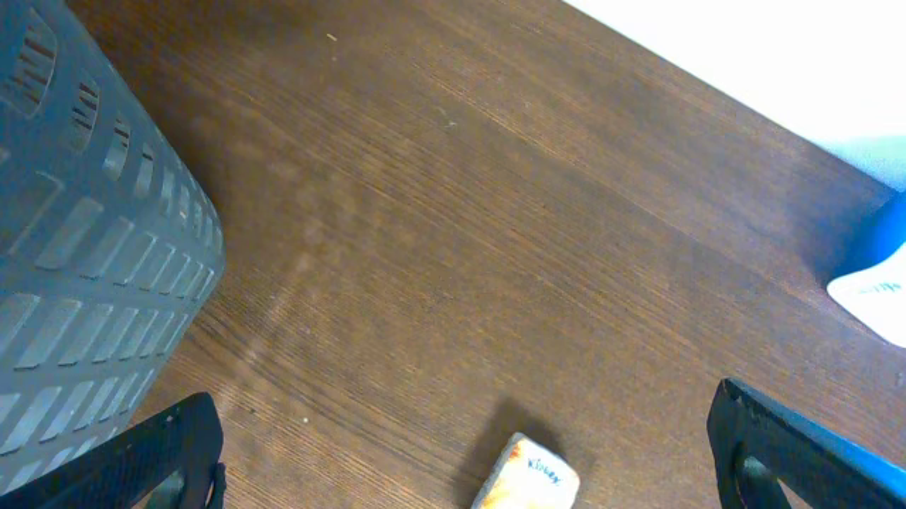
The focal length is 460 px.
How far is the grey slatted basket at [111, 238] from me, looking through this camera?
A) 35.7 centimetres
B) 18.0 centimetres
B
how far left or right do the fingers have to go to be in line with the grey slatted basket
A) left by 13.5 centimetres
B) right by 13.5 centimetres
A
